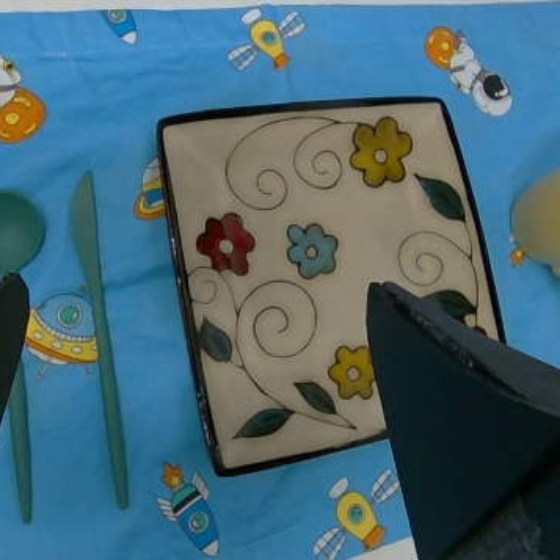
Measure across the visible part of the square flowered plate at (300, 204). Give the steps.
Physical size ≈ 21.1 cm
Edges: (300, 103), (365, 440)
Size in pixels = √((365 − 300)² + (440 − 103)²) = 343 px
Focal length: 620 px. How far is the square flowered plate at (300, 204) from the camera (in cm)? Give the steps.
Distance = focal length × physical size ÷ size in pixels = 620 × 21.1 ÷ 343 = 38.1 cm
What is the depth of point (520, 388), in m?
0.08
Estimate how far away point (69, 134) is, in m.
0.36
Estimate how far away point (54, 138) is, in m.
0.36
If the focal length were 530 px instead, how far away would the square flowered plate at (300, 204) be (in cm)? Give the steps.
Distance = focal length × physical size ÷ size in pixels = 530 × 21.1 ÷ 343 = 32.6 cm
